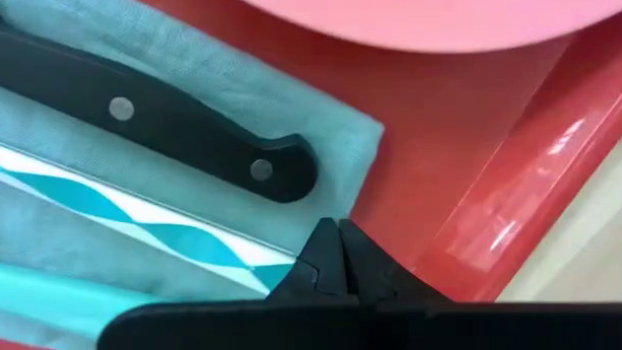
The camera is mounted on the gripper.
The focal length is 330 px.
Query: In this picture, how far from the camera is the black-handled knife near <148, 121> in inches? Return JSON.
Result: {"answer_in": 3.5}
Query: Length of the straight line joining pixel <604, 269> and pixel <125, 122> in inches? Return JSON.
Result: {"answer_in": 7.7}
Query: What's the distance from my viewpoint to pixel <125, 122> in inches? Return JSON.
Result: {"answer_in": 3.5}
Query: distance from camera to pixel <383, 166> in inches? Return JSON.
Result: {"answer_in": 4.5}
Query: Range to pixel <256, 77> in inches? Return JSON.
Result: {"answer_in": 3.8}
